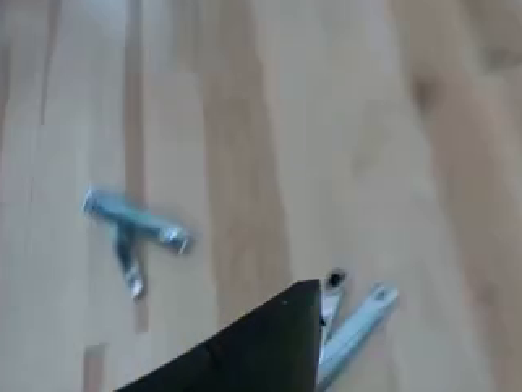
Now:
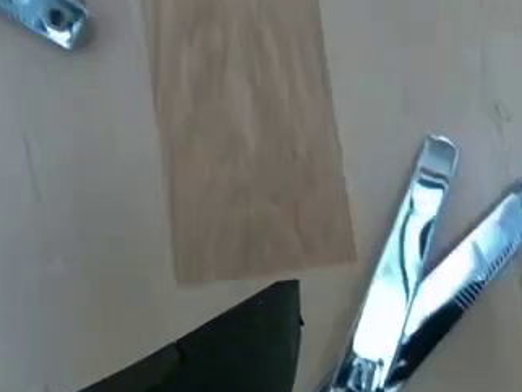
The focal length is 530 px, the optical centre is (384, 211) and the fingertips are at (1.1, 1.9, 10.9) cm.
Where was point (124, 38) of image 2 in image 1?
[202, 245]
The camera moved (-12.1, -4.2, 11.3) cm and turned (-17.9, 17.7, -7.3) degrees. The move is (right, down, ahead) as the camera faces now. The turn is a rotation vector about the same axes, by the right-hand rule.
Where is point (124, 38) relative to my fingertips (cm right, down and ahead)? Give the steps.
Same point in image 1: (202, 245)
Lens distortion: small
With the camera's turn undone = (202, 245) rotated by (17.9, -17.7, 7.3) degrees = (-16, 25)
Parallax in x = -16 - 124 = -140 px
Pixels from centre = -16 - 384 = -400 px
Depth = (focal length * move right - pixels from centre * move ahead) / parallax = (530 * (-12.1) - (-400) * 11.3) / (-140) = (-6413 - (-4520)) / (-140) = -1893 / (-140) = 13.5 cm
Right of the camera = (x - centre x) * depth / focal length = (124 - 384) * 13.5 / 530 = -6.6 cm
Down from the camera = (y - centre y) * depth / focal length = (38 - 211) * 13.5 / 530 = -4.4 cm
Offset = (right, down, depth) - fingertips = (-6.6, -4.4, 13.5) - (1.1, 1.9, 10.9) = (-7.7, -6.3, 2.6) cm
Would the fingertips close on that exact spot? no
